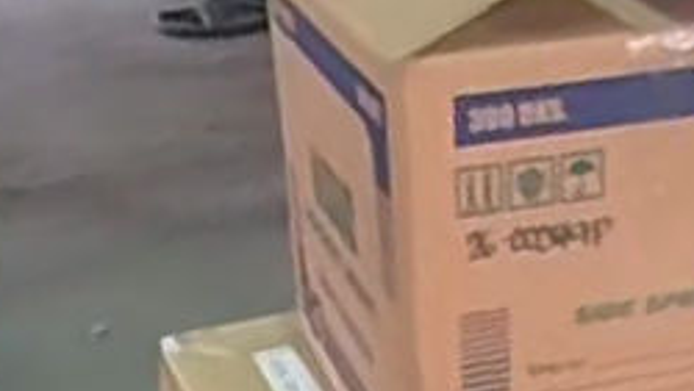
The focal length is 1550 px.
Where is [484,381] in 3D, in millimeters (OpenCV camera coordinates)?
(81, 110, 912)

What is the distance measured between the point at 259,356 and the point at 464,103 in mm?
420

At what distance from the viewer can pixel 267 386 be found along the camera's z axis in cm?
116.3

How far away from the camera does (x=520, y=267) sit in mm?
887

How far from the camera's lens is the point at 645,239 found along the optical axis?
0.900 metres

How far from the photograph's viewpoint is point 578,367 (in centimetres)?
92.1

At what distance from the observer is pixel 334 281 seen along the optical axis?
1.068 meters

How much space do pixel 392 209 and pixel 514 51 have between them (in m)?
0.114

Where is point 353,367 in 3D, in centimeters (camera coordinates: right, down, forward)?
(0.5, 11.8, 105.8)

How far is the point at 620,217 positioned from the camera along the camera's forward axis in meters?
0.890

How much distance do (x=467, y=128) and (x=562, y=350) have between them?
15.9cm

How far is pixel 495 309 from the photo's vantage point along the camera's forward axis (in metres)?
0.894

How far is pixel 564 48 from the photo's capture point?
2.762 feet

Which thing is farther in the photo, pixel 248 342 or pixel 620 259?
pixel 248 342

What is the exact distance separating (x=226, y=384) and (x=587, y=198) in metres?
0.392

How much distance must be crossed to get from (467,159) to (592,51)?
9.0cm

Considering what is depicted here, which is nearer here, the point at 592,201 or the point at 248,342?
the point at 592,201

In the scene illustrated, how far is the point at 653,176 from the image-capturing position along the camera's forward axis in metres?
0.885

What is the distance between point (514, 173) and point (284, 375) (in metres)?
0.372

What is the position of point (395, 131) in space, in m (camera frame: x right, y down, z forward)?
(0.027, -0.035, 0.851)
